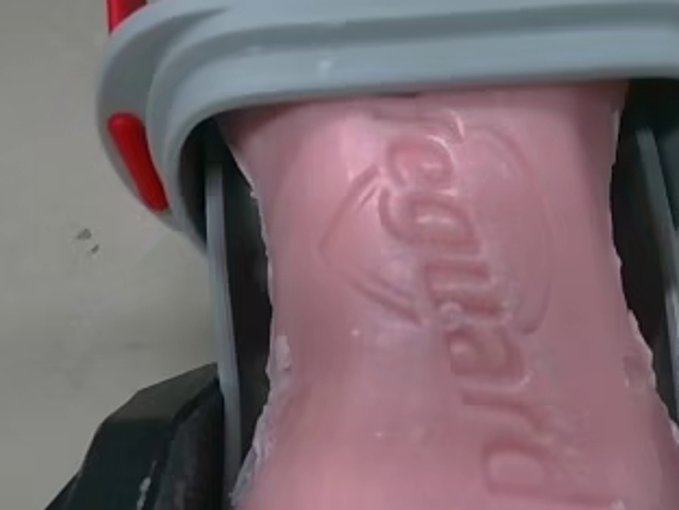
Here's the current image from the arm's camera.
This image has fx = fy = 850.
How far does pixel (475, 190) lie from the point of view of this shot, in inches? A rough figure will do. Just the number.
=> 3
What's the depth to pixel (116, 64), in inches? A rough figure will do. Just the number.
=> 3
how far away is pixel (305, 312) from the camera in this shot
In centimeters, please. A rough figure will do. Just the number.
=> 8
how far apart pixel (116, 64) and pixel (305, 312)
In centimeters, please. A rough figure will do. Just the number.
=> 3
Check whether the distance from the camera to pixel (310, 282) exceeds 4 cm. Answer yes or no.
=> yes
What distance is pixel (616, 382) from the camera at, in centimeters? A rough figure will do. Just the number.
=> 7
